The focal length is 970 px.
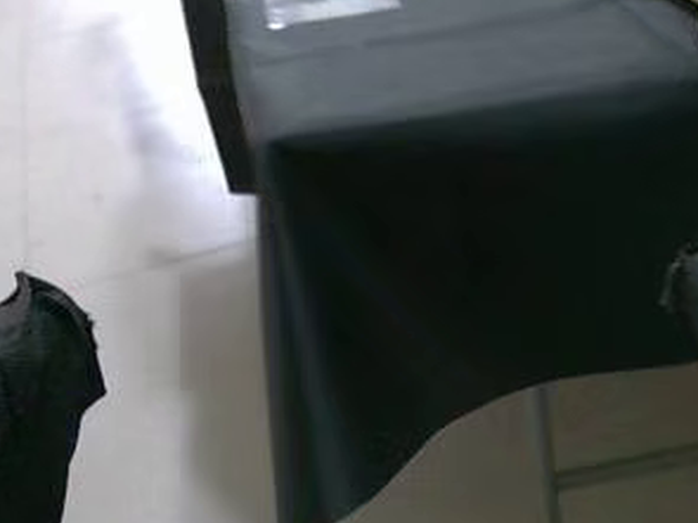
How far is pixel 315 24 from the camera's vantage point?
390 millimetres

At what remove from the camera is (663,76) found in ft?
1.046

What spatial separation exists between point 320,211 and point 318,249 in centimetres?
1.2

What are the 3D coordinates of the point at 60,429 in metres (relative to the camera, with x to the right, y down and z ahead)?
(-0.028, 0.016, 0.094)

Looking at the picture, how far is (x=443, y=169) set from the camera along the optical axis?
1.026 ft

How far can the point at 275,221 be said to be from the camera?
311mm

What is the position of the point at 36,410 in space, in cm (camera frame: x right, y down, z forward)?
(-2.8, 1.3, 8.7)

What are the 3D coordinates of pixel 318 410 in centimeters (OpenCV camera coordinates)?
(-1.0, 4.7, 30.9)

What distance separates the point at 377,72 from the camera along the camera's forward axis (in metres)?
0.347

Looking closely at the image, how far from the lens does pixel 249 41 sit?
1.273 ft

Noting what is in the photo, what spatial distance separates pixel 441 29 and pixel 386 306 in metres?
0.116

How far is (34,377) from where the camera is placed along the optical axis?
87 millimetres

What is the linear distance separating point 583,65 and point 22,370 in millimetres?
282

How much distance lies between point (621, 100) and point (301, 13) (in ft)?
0.488

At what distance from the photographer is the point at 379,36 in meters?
0.371

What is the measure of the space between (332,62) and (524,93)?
77 mm

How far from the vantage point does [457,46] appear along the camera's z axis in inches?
14.03

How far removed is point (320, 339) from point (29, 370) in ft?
0.742
